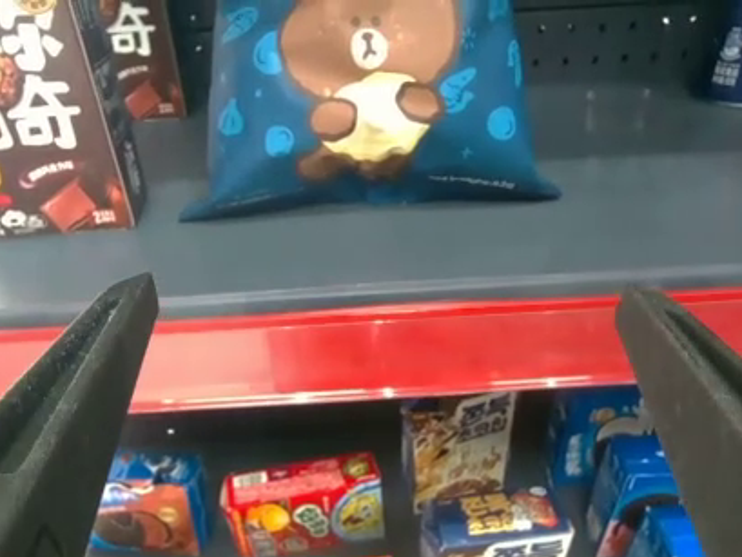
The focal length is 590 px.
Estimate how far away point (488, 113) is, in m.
0.288
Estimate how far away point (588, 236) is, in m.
0.298
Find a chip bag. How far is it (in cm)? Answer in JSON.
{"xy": [376, 100], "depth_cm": 27.9}
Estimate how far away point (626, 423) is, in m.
0.615
